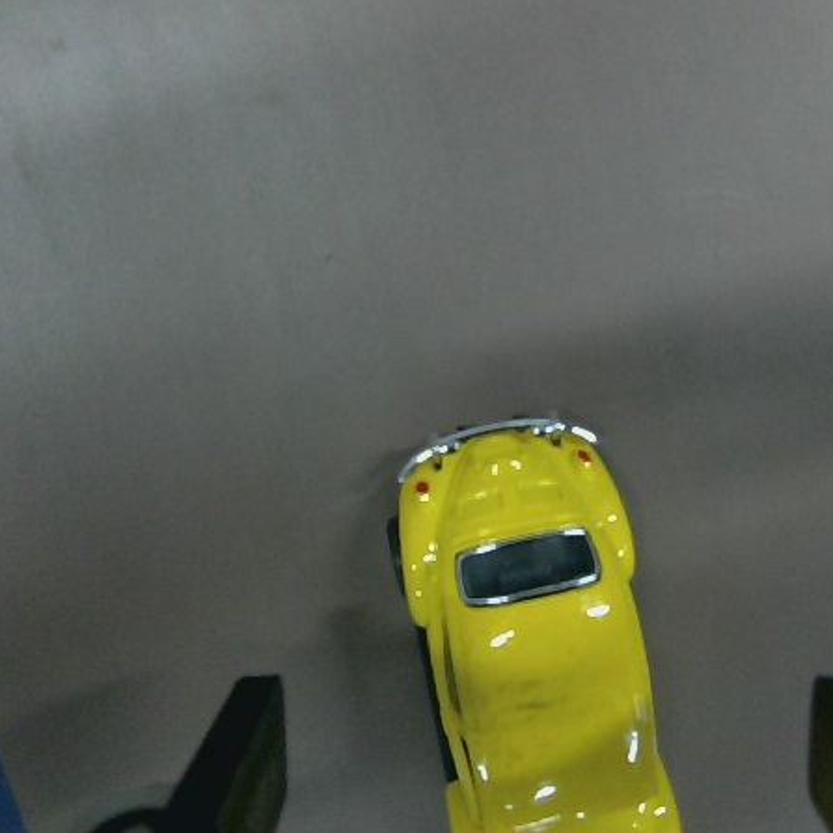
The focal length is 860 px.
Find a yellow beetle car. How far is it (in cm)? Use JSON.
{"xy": [511, 539], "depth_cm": 15.5}
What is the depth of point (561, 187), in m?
0.175
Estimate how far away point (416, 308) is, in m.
0.176
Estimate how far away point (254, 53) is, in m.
0.166
